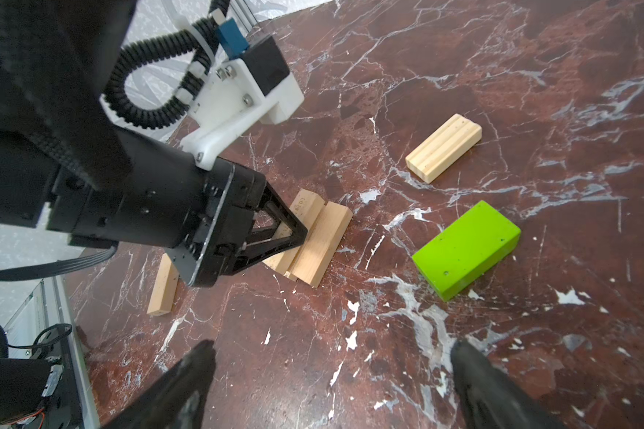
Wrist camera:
**After rotating the image 180 degrees, is the green bar on the right or left of the white bracket?**
left

**After mirroring the image horizontally, which of the two has the larger x coordinate, the white bracket or the green bar?**
the white bracket

**Which side of the photo, top or bottom, should a crop start from so that the white bracket disappears before the green bar?**
top

